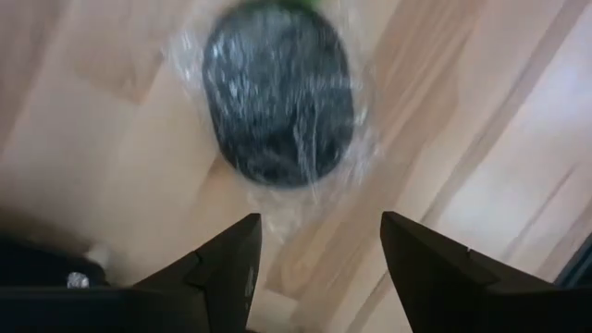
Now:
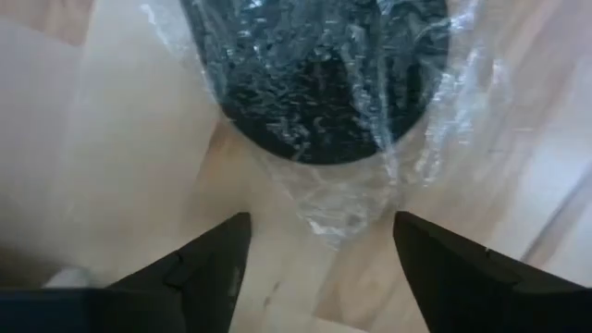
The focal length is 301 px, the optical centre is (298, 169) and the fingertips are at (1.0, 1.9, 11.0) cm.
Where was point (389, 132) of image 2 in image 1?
[316, 171]
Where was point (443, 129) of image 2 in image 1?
[347, 176]
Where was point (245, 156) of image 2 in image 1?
[231, 180]
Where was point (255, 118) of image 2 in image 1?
[239, 156]
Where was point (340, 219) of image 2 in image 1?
[286, 223]
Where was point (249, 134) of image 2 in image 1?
[234, 166]
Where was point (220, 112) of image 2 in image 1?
[218, 150]
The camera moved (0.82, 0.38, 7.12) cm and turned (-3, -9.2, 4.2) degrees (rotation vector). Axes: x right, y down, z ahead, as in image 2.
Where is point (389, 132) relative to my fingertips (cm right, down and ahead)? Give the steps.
Same point in image 1: (316, 171)
Lens distortion: small
Corrected for the turn = (316, 171) rotated by (3, 9.2, -4.2) degrees = (365, 152)
Shift in x = 365 - 389 = -24 px
Pixels from centre = 365 - 298 = 67 px
Depth = (focal length * move right - pixels from centre * move ahead) / shift = (301 * 0.82 - 67 * 7.12) / (-24) = (246.82 - 477.04) / (-24) = -230.22 / (-24) = 9.6 cm
Right of the camera = (x - centre x) * depth / focal length = (389 - 298) * 9.6 / 301 = 2.9 cm
Down from the camera = (y - centre y) * depth / focal length = (132 - 169) * 9.6 / 301 = -1.2 cm
Offset = (right, down, depth) - fingertips = (2.9, -1.2, 9.6) - (1.0, 1.9, 11.0) = (1.9, -3.1, -1.4) cm
Between the fingers? no
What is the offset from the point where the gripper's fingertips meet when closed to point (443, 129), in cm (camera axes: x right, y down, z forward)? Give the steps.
Same point in image 1: (347, 176)
Lens distortion: small
Corrected for the turn = (347, 176) rotated by (3, 9.2, -4.2) degrees = (398, 155)
Shift in x = 398 - 443 = -45 px
Pixels from centre = 398 - 298 = 100 px
Depth = (focal length * move right - pixels from centre * move ahead) / shift = (301 * 0.82 - 100 * 7.12) / (-45) = (246.82 - 712) / (-45) = -465.18 / (-45) = 10.3 cm
Right of the camera = (x - centre x) * depth / focal length = (443 - 298) * 10.3 / 301 = 5.0 cm
Down from the camera = (y - centre y) * depth / focal length = (129 - 169) * 10.3 / 301 = -1.4 cm
Offset = (right, down, depth) - fingertips = (5.0, -1.4, 10.3) - (1.0, 1.9, 11.0) = (4.0, -3.3, -0.7) cm
Between the fingers? no
